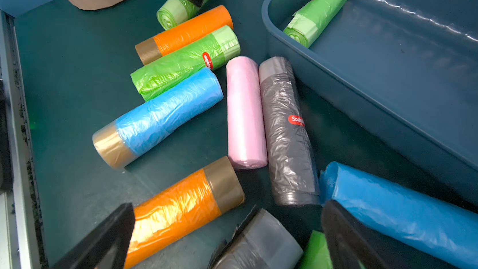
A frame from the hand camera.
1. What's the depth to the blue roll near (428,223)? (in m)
Approximately 0.154 m.
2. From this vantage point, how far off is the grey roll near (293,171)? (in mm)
Approximately 179 mm.
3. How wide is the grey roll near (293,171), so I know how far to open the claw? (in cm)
Approximately 4.0 cm.
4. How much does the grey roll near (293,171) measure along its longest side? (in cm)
Approximately 15.7 cm.
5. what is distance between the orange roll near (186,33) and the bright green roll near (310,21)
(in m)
Approximately 0.176 m.
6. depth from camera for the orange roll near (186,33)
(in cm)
Approximately 28.7 cm.
